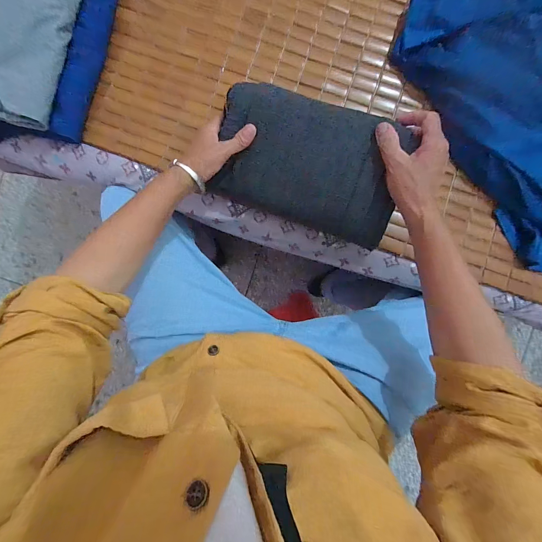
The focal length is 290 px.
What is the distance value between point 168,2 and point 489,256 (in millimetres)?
660

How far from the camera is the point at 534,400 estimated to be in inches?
10.42

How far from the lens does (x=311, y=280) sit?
908 mm

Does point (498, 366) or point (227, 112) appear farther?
point (227, 112)

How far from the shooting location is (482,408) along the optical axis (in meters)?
0.277

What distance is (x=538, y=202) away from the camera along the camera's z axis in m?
0.437

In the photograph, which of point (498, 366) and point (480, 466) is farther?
point (498, 366)

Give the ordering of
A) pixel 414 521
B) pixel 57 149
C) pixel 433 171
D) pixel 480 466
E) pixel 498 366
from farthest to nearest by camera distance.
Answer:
1. pixel 57 149
2. pixel 433 171
3. pixel 498 366
4. pixel 480 466
5. pixel 414 521

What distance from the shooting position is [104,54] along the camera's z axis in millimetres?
447

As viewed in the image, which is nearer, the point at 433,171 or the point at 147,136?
the point at 433,171

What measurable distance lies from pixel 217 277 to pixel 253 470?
32.1 centimetres

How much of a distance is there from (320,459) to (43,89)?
584 millimetres

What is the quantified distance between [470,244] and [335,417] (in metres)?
0.361

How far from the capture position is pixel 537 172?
438 mm

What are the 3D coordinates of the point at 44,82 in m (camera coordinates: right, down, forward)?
(-0.339, -0.283, 0.409)

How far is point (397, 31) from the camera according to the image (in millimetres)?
452

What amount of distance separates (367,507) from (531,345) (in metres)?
1.033

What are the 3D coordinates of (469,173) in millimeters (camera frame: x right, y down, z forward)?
(313, -158, 466)

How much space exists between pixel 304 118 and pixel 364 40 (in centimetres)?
22.0

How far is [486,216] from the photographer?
18.30 inches

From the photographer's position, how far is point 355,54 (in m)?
0.467

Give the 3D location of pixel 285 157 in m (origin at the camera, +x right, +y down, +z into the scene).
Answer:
(0.020, -0.168, 0.418)

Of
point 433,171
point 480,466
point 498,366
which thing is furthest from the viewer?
point 433,171
